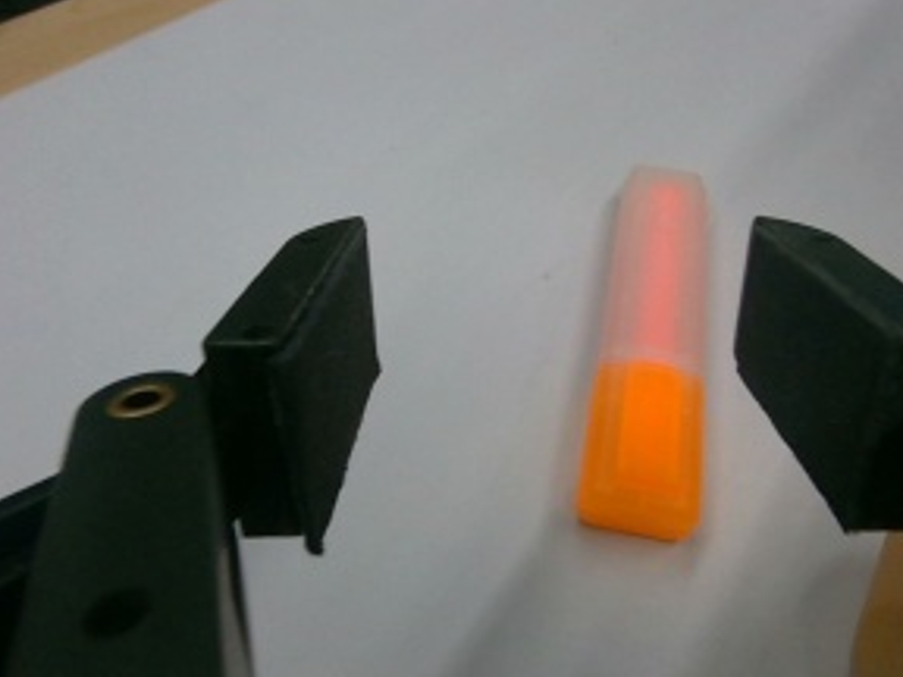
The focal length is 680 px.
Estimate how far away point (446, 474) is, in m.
0.16
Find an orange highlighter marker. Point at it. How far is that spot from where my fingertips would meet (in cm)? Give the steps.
Where the fingertips would meet: pixel (540, 271), depth ≈ 10.8 cm
Orange highlighter marker: pixel (638, 496), depth ≈ 14.3 cm
Forward = object depth − fingertip depth = 14.3 − 10.8 = 3.5 cm
Right of the fingertips ≈ 2.2 cm
Down from the fingertips ≈ 4.6 cm
Distance = √(forward² + right² + down²) = √(3.5² + 2.2² + 4.6²) = 6.2 cm
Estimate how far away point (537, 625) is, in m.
0.14
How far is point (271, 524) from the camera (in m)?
0.08
